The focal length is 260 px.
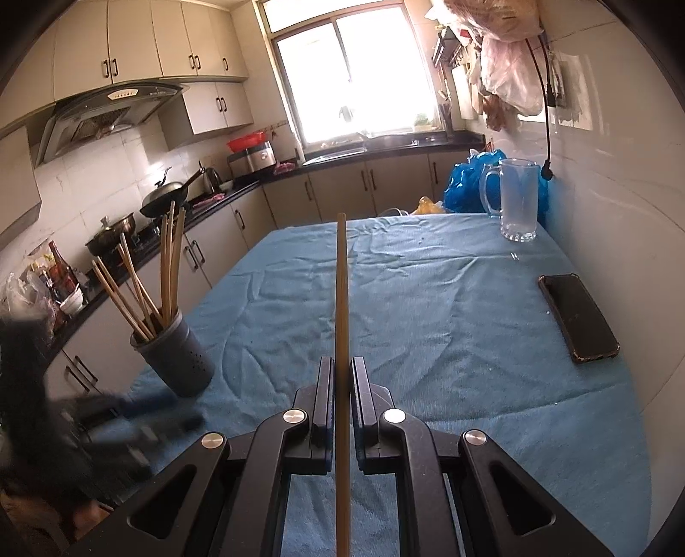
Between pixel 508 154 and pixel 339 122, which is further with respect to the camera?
pixel 339 122

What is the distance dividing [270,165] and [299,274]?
1465mm

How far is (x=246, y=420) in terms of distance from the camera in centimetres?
25.4

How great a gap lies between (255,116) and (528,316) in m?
2.399

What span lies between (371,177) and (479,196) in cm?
89.5

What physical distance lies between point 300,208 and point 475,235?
4.639 feet

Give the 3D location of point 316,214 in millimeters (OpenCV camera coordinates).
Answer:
(-140, -542, 1688)

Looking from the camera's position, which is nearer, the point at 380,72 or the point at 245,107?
the point at 380,72

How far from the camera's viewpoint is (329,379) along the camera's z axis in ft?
0.319

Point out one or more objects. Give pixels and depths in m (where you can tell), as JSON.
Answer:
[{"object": "glass mug", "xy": [515, 201]}, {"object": "perforated utensil holder", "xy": [180, 356], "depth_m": 0.271}, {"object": "blue cloth", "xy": [428, 300], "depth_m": 0.348}, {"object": "phone", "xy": [578, 316]}]

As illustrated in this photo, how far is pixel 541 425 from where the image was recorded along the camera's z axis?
165 mm

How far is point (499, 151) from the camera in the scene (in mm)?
534

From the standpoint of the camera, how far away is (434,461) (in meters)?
0.055

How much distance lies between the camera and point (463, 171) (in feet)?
2.282

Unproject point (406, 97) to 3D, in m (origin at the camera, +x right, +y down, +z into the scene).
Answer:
(0.522, -1.498, 1.514)

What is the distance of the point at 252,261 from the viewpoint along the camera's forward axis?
597 millimetres

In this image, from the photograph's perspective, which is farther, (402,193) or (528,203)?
(402,193)

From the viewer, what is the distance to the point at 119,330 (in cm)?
75.6
